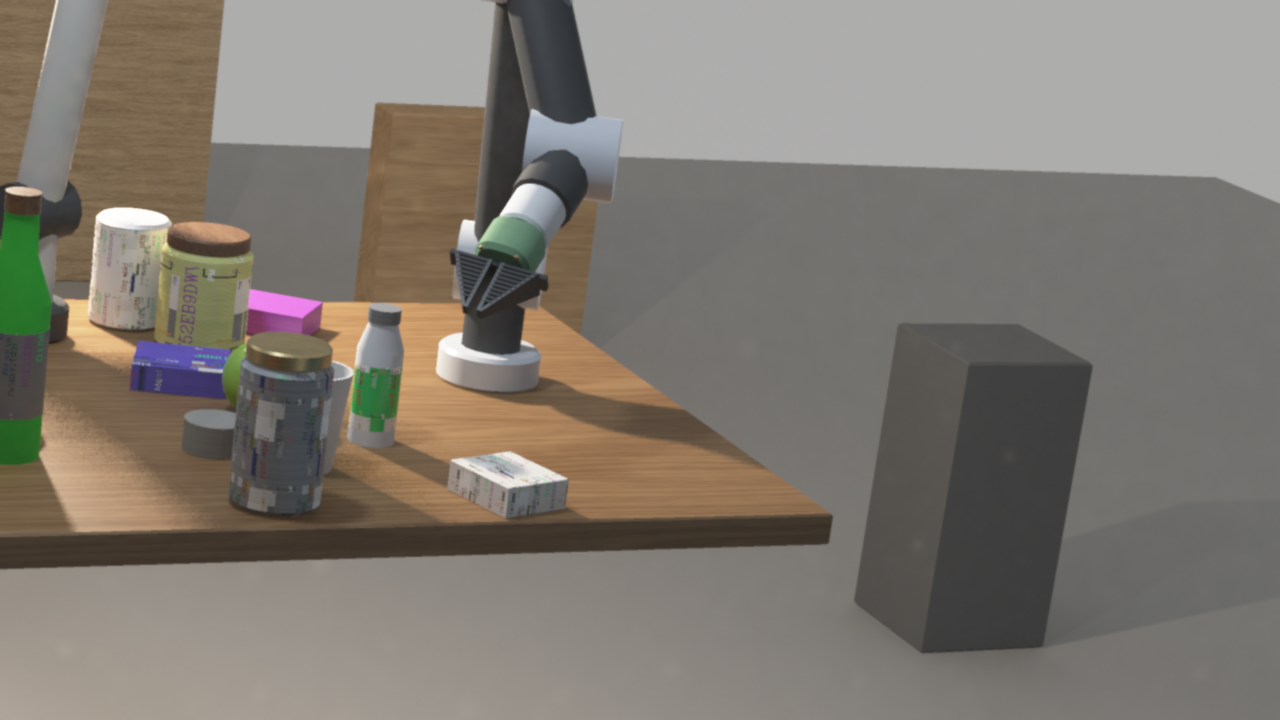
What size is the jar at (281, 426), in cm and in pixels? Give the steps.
Real size ≈ 15.3 cm
Edge pixels: (272, 516), (291, 333)
Size in the image = √((291 − 272)² + (516 − 333)²) = 184 px
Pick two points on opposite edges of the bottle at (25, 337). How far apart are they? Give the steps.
Real size ≈ 23.7 cm
Edge pixels: (25, 187), (25, 463)
Size in the image = 463 − 187 = 276 px
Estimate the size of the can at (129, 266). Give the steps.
Real size ≈ 12.2 cm
Edge pixels: (123, 331), (135, 209)
Size in the image = √((135 − 123)² + (331 − 209)²) = 123 px
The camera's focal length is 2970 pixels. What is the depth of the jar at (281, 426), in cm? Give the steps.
Distance from the camera = focal length × real size ÷ size in the image = 2970 × 15.3 ÷ 184 = 247.0 cm
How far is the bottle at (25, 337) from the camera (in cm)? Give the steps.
Distance from the camera = focal length × real size ÷ size in the image = 2970 × 23.7 ÷ 276 = 255.0 cm
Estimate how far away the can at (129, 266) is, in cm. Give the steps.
Distance from the camera = focal length × real size ÷ size in the image = 2970 × 12.2 ÷ 123 = 294.6 cm
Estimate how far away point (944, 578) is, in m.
4.53
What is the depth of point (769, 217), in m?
7.44
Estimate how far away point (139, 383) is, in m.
2.76
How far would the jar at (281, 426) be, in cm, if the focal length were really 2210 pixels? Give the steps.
Distance from the camera = focal length × real size ÷ size in the image = 2210 × 15.3 ÷ 184 = 183.8 cm
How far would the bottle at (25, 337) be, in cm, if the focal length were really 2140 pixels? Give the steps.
Distance from the camera = focal length × real size ÷ size in the image = 2140 × 23.7 ÷ 276 = 183.8 cm
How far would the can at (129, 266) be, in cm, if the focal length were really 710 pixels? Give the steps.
Distance from the camera = focal length × real size ÷ size in the image = 710 × 12.2 ÷ 123 = 70.4 cm
